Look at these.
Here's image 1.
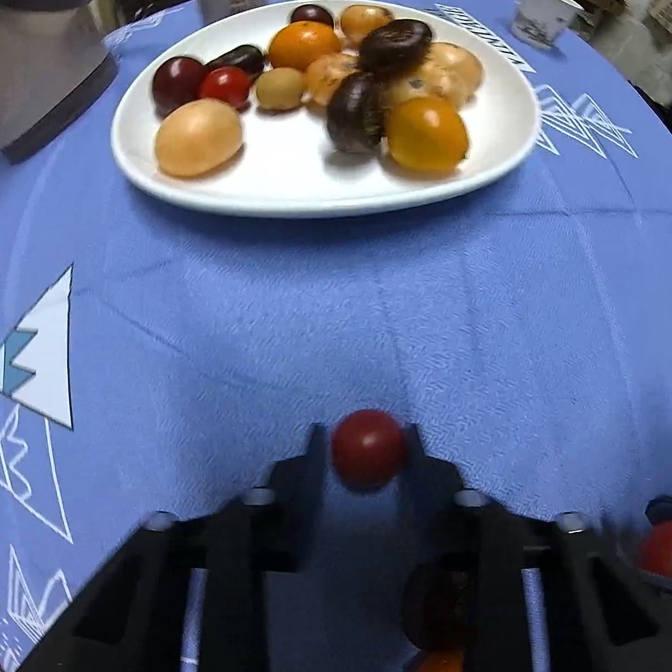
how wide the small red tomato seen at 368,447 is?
It's about 27 millimeters across.
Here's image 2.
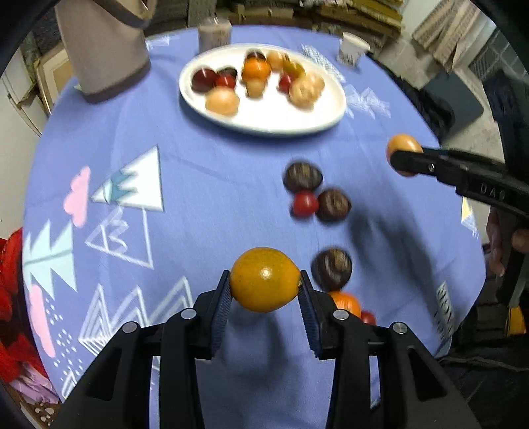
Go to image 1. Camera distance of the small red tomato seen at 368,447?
108 millimeters or so.
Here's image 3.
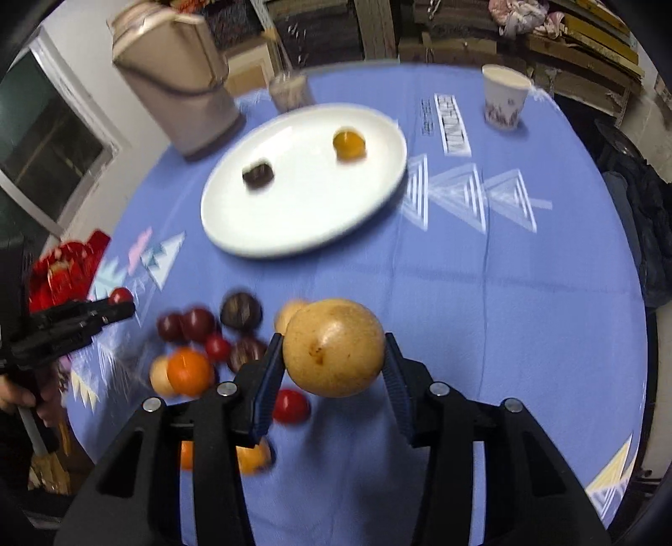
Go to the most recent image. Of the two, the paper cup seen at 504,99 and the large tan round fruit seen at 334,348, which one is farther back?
Probably the paper cup.
